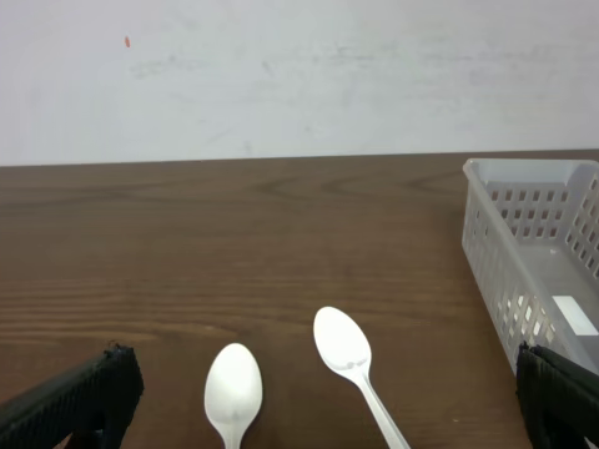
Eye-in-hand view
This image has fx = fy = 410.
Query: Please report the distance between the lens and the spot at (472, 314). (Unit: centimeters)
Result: About 33.0 cm from the camera.
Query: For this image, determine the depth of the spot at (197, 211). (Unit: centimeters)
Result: 49.2 cm.
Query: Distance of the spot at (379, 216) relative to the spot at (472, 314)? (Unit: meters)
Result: It's about 0.169 m.
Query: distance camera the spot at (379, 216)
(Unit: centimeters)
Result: Estimated at 46.7 cm.
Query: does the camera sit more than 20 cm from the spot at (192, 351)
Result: yes
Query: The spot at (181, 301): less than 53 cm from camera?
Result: yes
